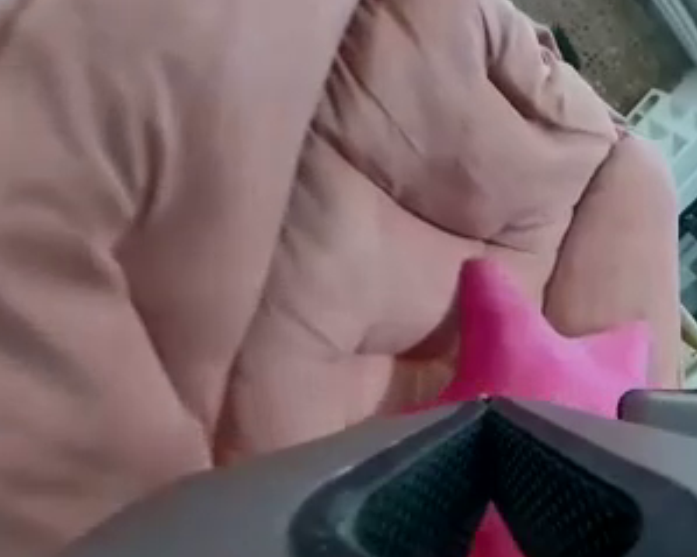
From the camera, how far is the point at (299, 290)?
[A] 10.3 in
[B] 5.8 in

A

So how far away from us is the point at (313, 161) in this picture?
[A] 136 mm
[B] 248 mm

B

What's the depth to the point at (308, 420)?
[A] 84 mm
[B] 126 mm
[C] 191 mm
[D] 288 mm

D

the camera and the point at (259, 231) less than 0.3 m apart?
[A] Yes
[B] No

A

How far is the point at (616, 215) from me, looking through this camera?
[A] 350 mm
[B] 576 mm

A

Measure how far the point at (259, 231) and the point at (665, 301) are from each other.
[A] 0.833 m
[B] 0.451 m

B

